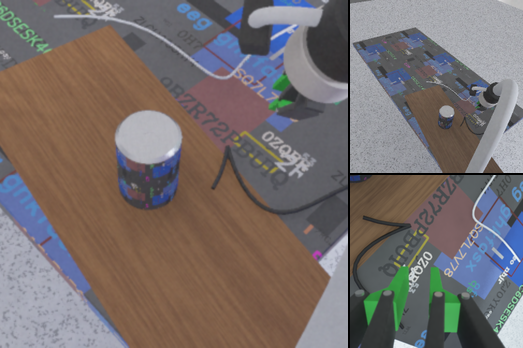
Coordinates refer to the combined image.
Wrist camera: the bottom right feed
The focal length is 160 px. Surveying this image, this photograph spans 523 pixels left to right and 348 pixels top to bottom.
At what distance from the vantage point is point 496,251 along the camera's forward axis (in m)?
0.336

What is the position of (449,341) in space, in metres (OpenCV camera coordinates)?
(0.028, 0.172, 0.335)

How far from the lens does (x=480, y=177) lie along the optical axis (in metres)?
0.286

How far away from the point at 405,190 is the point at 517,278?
321 millimetres

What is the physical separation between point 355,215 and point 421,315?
0.672 feet

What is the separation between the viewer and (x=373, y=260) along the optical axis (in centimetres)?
24.4

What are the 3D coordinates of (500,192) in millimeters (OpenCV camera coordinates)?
(128, -137, 310)

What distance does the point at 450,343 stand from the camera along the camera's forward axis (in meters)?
0.338

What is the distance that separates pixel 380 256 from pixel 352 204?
8.3cm

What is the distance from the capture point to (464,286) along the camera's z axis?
32.2cm

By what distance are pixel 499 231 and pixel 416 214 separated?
18.2 centimetres

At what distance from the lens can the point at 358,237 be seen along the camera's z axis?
0.751 ft

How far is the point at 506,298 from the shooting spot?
377 mm

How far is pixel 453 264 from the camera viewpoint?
301mm

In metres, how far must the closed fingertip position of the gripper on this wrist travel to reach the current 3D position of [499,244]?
0.259

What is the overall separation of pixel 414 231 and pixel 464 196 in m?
0.112

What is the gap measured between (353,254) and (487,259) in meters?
0.253

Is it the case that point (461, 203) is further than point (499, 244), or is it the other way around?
point (499, 244)

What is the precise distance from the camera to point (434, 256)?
28.2 centimetres

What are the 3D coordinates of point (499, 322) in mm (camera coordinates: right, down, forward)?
(156, 150, 385)

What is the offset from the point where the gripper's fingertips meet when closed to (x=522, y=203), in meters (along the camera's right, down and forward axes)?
(0.201, -0.140, 0.209)
